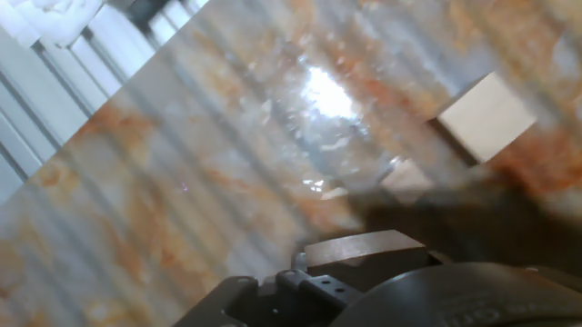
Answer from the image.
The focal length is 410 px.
**Would the medium cube located at <485, 115> make it through a 4 inches-wide passage? Write 1 for yes and 0 for no.**
1

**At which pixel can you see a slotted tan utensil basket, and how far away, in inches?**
not in frame

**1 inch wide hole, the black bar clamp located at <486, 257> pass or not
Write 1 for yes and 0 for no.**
can't see any black bar clamp

**Give a pixel on a tiny cube, and its distance along the optical axis in inches.**
<406, 178>, 12.9 inches

